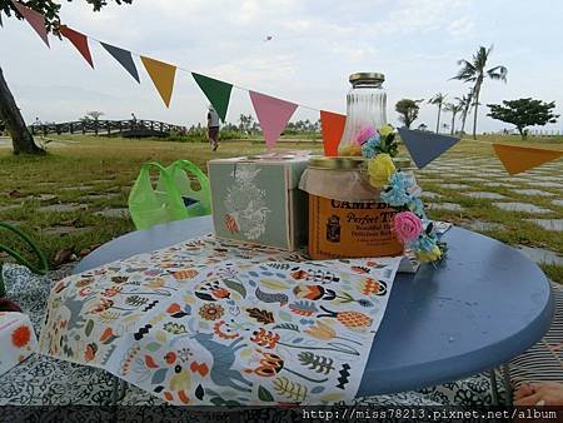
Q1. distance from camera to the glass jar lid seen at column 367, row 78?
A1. 63.4 centimeters, roughly.

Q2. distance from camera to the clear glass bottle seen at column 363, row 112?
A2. 65.9 centimeters, roughly.

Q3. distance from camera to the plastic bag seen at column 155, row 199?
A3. 98.3 centimeters, roughly.

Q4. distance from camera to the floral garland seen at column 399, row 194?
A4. 56.1 centimeters, roughly.

